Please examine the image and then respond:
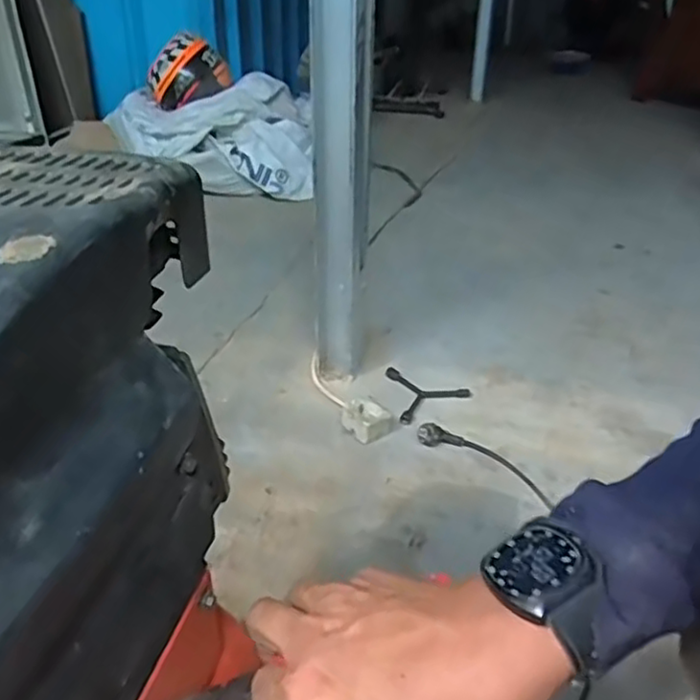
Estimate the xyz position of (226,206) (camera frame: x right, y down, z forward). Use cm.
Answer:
(-37.7, -43.8, 204.2)

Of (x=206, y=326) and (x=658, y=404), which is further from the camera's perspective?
(x=206, y=326)

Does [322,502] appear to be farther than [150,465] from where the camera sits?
Yes

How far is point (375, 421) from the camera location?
1.081m

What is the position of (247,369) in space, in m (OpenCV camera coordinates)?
(-0.194, 0.037, 1.271)

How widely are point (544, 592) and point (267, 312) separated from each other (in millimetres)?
1344

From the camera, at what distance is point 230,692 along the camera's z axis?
33.7cm

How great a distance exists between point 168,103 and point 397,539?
1.909 meters

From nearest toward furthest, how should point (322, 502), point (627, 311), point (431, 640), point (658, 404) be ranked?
1. point (431, 640)
2. point (322, 502)
3. point (658, 404)
4. point (627, 311)

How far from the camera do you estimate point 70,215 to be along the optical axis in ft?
0.958

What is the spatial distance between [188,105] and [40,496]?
2190 millimetres

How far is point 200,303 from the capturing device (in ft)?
4.961

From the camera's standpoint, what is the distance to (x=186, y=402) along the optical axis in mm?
339

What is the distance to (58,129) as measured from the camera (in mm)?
2621

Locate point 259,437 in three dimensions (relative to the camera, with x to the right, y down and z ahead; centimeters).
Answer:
(-14.7, 14.2, 108.2)

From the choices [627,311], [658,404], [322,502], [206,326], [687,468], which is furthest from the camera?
[627,311]

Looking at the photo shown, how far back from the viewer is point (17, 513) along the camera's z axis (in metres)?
0.239

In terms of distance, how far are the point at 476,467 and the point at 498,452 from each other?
0.185 ft

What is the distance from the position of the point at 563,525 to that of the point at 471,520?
674mm

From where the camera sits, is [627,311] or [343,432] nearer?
[343,432]

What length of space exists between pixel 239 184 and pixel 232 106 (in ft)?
0.817

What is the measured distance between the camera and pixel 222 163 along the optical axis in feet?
7.296

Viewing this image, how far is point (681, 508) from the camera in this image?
276 millimetres
